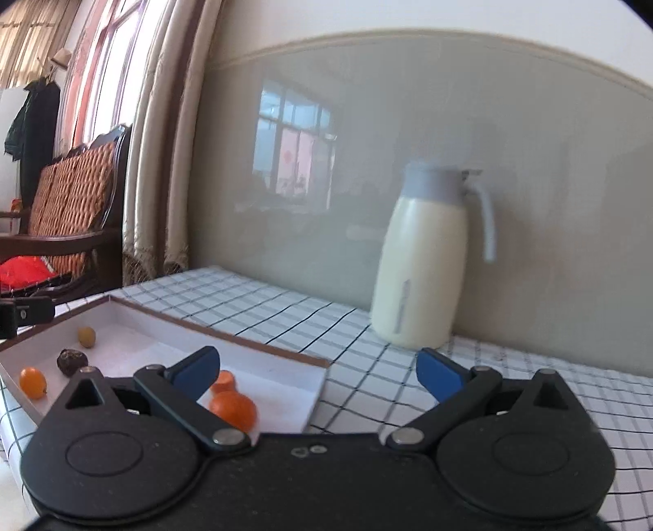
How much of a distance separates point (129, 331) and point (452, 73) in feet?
2.21

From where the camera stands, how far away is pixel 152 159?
0.62m

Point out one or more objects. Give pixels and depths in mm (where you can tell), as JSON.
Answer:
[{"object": "small yellow-green fruit", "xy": [86, 337], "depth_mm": 294}, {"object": "table", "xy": [285, 310], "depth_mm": 525}, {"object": "cream jug", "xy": [424, 261], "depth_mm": 395}, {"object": "dark wrinkled fruit", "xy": [72, 361], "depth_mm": 242}, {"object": "small orange fruit", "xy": [32, 382]}]

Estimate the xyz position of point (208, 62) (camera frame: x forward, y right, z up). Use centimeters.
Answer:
(66.3, -31.5, 61.2)

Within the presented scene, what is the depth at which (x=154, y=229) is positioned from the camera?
679 mm

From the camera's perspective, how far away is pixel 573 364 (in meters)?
0.38

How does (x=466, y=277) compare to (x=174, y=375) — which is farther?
(x=466, y=277)

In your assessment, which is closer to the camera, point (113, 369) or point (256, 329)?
point (113, 369)

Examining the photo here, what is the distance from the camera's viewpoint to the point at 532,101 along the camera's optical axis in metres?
0.36

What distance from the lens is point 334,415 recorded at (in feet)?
0.93

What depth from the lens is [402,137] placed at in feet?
1.60

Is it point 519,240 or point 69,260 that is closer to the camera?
point 519,240

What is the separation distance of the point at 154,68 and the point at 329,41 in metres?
0.45

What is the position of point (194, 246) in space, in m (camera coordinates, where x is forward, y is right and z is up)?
(0.774, -0.338, 0.087)

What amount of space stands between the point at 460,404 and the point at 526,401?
0.063 feet

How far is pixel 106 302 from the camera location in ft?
1.17

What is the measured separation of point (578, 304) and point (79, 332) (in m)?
0.76

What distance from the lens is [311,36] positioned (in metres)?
0.53
